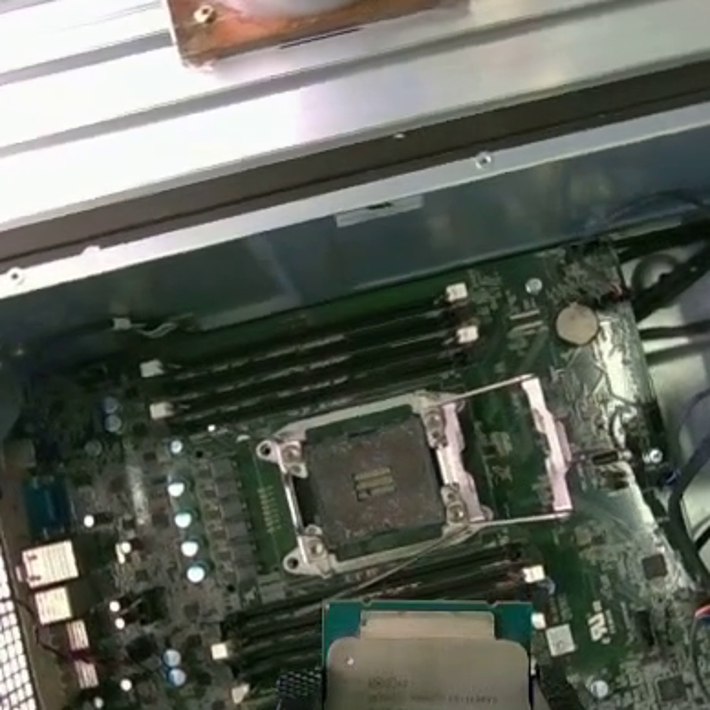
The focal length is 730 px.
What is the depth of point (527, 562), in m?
0.334
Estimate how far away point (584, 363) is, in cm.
35.3
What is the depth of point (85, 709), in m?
0.333
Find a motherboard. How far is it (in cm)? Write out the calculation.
Position in the image: (443, 438)
Edges: (45, 626), (647, 510)
Apparent span = √((647 - 45)² + (626 - 510)²) = 613 px
Real span ≈ 28.5 cm
Distance = focal length · real span / apparent span = 730 · 28.5 / 613 = 33.9 cm
